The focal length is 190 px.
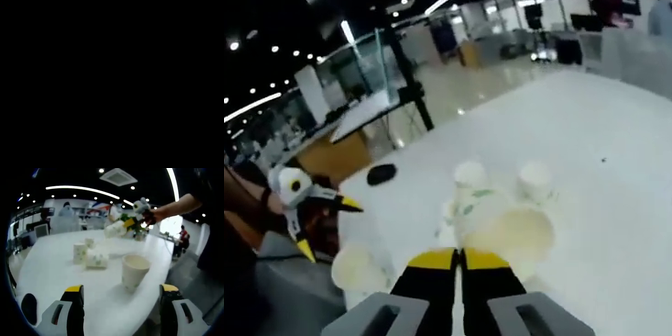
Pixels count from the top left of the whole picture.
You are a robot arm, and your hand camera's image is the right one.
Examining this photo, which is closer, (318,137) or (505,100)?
(505,100)

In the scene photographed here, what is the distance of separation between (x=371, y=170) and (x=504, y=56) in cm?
530.0

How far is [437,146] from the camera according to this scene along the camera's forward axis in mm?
581

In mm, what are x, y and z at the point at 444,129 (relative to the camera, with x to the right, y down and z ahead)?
(-13, -130, 658)

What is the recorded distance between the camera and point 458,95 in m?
3.42

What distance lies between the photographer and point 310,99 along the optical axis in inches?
177.74

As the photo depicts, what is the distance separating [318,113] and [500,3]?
239.49 inches

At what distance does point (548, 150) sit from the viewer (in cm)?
41.0

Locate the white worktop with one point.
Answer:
[630,177]

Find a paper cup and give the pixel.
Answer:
[507,225]

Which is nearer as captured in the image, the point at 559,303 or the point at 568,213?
the point at 559,303

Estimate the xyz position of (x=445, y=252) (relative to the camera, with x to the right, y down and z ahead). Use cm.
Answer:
(-0.1, 4.9, 10.5)

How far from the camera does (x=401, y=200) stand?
0.44 meters

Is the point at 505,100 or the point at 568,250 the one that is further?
the point at 505,100

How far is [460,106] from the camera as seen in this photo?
297.9 centimetres

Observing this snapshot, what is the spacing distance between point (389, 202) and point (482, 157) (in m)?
0.25

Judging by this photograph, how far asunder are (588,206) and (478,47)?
5237 mm

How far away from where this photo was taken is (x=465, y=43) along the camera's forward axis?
4.32 meters

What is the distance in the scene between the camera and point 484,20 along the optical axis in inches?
165.92
